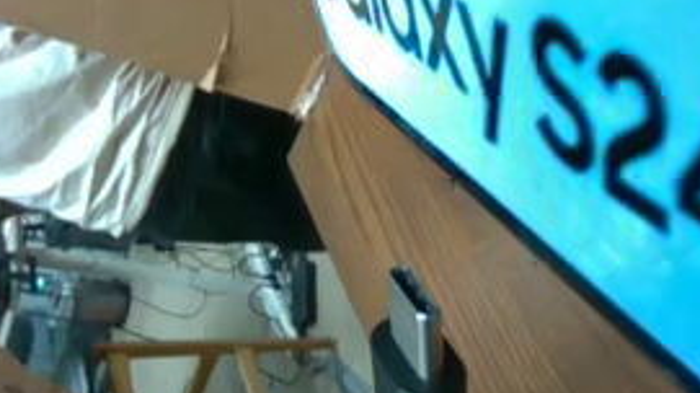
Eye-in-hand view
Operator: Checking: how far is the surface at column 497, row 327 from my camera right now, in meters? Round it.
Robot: 0.56 m
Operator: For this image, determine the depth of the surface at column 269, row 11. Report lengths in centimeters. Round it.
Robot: 84 cm
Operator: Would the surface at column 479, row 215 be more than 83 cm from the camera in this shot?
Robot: no
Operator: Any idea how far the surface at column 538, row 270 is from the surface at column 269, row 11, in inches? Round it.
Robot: 17 in
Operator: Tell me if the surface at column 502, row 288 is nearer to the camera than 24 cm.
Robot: no
